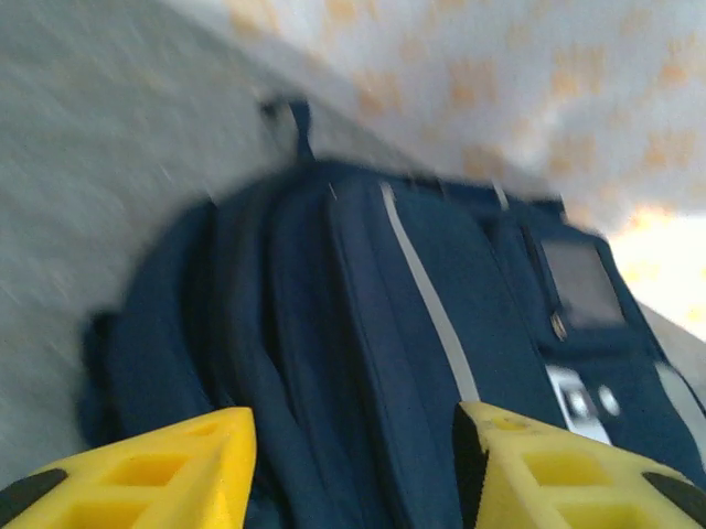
Q1. how far is the hand from the bag at pixel (344,300) at the finger tips
I need it in mm.
A1. 127 millimeters.

